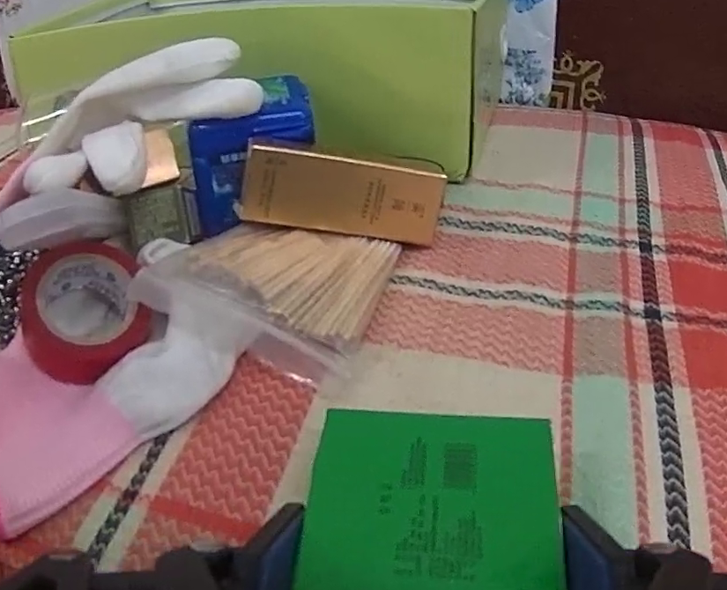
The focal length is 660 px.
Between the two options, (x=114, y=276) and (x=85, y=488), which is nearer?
(x=85, y=488)

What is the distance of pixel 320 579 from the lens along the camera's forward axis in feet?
0.378

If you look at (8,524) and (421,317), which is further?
(421,317)

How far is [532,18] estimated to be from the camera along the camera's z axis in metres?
0.405

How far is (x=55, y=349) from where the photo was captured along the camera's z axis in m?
0.198

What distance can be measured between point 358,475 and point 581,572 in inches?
2.05

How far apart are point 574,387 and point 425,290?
73mm

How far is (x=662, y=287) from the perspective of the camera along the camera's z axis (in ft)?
0.815

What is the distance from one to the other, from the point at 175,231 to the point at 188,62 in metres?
0.071

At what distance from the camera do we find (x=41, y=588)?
0.077 meters

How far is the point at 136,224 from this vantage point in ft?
0.764

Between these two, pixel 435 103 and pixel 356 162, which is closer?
pixel 356 162

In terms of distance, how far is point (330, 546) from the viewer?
0.122m

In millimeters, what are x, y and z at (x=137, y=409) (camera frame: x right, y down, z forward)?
(-70, 34, 192)

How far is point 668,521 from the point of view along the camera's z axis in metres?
0.157

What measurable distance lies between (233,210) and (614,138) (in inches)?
8.94

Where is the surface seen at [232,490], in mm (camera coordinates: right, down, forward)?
(-37, 53, 175)

